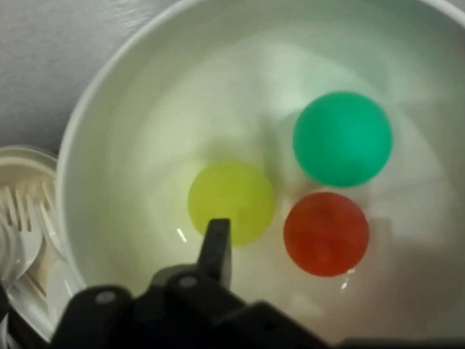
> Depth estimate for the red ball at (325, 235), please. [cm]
20.5 cm from the camera.
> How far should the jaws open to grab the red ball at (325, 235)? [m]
Roughly 0.038 m.
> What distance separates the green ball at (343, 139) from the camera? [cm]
Looks like 19.3 cm.
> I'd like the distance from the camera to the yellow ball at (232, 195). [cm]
It's 20.4 cm away.
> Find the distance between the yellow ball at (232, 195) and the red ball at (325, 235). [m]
About 0.044 m, straight-line.
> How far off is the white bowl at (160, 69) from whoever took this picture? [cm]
It's about 17.7 cm away.
